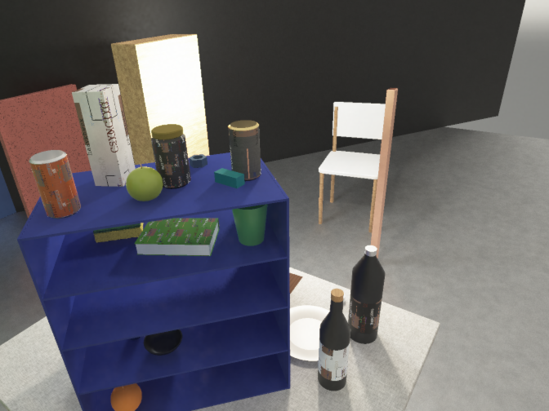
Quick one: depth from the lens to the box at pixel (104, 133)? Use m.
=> 0.831 metres
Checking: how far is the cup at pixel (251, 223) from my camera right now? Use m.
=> 0.886 metres
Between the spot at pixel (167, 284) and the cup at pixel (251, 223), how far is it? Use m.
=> 0.312 metres
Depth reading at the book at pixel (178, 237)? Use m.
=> 0.902 metres
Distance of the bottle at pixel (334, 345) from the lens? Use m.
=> 1.003 metres
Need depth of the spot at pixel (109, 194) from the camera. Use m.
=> 0.855 metres
